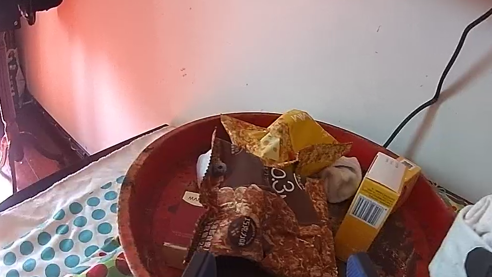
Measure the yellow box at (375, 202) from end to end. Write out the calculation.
True size ≈ 10.1 cm
Edge pixels: (342, 259), (402, 158)
Apparent size = sqrt((402 - 342)^2 + (259 - 158)^2) = 117 px
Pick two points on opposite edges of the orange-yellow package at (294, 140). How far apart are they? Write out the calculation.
True size ≈ 14.3 cm
Edge pixels: (221, 120), (344, 155)
Apparent size = sqrt((344 - 221)^2 + (155 - 120)^2) = 128 px
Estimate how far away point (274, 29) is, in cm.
45.8
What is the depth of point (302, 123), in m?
0.306
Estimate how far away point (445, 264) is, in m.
0.173
